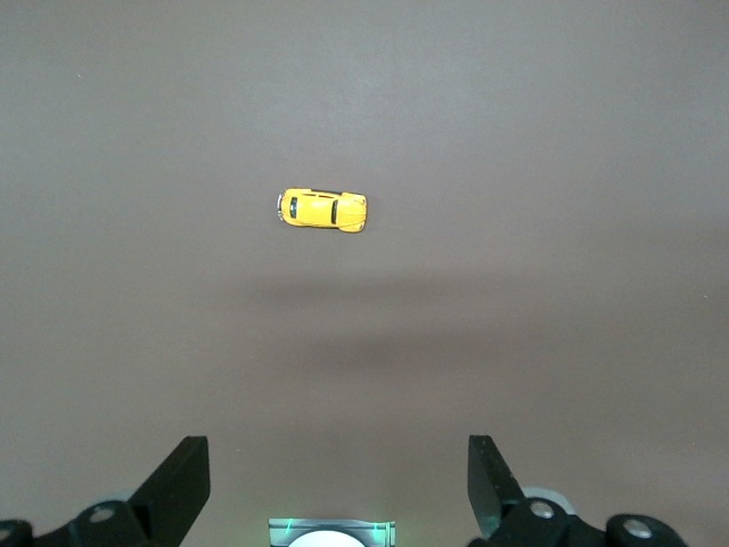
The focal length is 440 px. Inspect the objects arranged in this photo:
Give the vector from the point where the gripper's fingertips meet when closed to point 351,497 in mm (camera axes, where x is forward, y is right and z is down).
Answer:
(501, -15, 269)

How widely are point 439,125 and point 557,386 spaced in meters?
0.39

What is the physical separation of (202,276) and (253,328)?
0.10 m

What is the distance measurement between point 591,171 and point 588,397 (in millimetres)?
310

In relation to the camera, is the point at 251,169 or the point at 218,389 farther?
the point at 218,389

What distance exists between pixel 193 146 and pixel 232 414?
372 millimetres

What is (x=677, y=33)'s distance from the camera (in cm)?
50.6

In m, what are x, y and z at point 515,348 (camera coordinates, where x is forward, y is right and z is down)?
(0.602, 0.201, 0.095)

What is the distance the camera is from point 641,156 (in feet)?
1.77

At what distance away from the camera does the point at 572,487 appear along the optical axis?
0.65 m

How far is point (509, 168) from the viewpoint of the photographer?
1.790 feet

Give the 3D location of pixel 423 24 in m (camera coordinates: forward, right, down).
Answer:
(0.509, 0.064, -0.295)

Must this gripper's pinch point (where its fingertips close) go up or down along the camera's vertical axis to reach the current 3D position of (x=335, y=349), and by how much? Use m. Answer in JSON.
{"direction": "down", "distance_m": 0.035}

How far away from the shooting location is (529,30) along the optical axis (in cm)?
50.8

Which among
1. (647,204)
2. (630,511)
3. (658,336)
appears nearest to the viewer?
(647,204)

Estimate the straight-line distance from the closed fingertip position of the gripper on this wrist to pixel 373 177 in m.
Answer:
0.43

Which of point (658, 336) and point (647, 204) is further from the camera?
point (658, 336)

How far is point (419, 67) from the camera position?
0.52 meters

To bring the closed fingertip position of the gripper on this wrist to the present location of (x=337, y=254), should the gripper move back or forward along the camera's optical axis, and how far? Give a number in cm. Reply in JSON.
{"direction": "forward", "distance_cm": 41.3}

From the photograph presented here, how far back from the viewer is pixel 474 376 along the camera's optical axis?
613mm

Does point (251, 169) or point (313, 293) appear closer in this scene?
point (251, 169)

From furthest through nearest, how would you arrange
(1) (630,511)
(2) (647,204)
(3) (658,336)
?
1. (1) (630,511)
2. (3) (658,336)
3. (2) (647,204)

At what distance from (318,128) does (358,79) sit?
7.4cm

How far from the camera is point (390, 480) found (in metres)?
0.66

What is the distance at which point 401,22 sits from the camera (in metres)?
0.51

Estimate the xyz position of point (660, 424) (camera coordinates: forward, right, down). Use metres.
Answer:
(0.625, 0.417, 0.209)

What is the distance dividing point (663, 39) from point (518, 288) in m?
0.33
